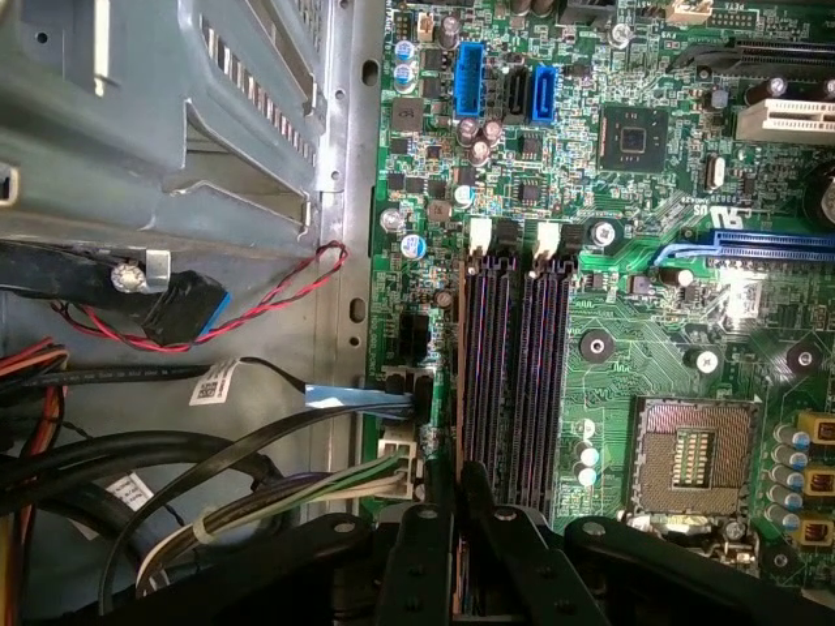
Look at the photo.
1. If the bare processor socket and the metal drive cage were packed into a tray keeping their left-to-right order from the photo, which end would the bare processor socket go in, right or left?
right
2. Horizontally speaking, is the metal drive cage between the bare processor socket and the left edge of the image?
yes
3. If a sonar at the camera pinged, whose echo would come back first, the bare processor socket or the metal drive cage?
the metal drive cage
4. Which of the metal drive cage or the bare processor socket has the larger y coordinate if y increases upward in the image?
the metal drive cage
